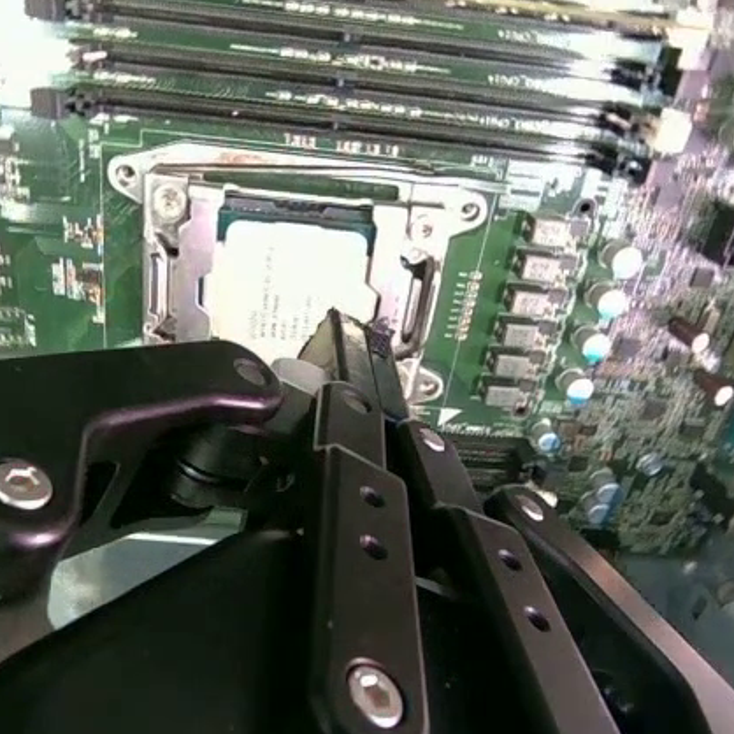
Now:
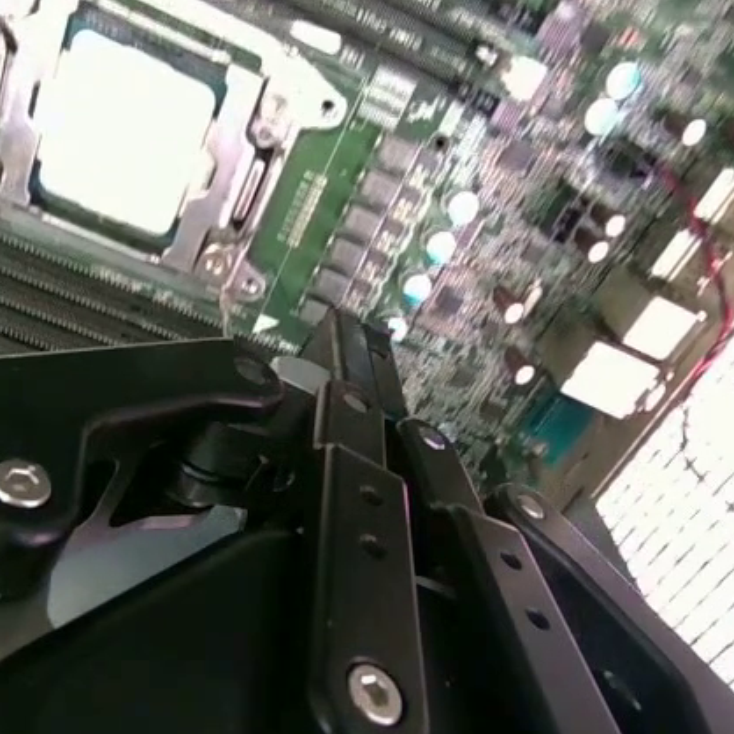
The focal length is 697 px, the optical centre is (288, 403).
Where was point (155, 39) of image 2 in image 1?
[297, 205]
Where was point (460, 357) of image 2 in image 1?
[647, 391]
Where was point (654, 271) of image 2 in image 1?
out of view
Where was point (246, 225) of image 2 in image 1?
[416, 337]
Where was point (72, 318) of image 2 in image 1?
hidden
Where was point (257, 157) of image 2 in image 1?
[414, 276]
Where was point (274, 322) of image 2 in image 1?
[457, 411]
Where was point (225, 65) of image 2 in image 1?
[368, 208]
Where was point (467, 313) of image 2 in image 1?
[646, 350]
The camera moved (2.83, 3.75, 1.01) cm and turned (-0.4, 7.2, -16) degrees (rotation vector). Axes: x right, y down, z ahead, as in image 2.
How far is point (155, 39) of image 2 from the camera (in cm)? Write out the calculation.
In image 1: (297, 205)
Lens distortion: small
Corrected for the turn = (297, 205) rotated by (0.4, -7.2, 16) degrees = (265, 198)
Shift in y = 198 - 39 = 159 px
Pixels from centre = 198 - 403 = -205 px
Depth = (focal length · move down - pixels from centre · move ahead) / shift = (697 · 3.75 - (-205) · 1.01) / 159 = (2613.75 - (-207.05)) / 159 = 2820.8 / 159 = 17.7 cm
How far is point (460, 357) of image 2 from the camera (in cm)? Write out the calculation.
In image 1: (647, 391)
Lens distortion: small
Corrected for the turn = (647, 391) rotated by (0.4, -7.2, 16) degrees = (534, 469)
Shift in y = 469 - 357 = 112 px
Pixels from centre = 469 - 403 = 66 px
Depth = (focal length · move down - pixels from centre · move ahead) / shift = (697 · 3.75 - 66 · 1.01) / 112 = (2613.75 - 66.66) / 112 = 2547.09 / 112 = 22.7 cm
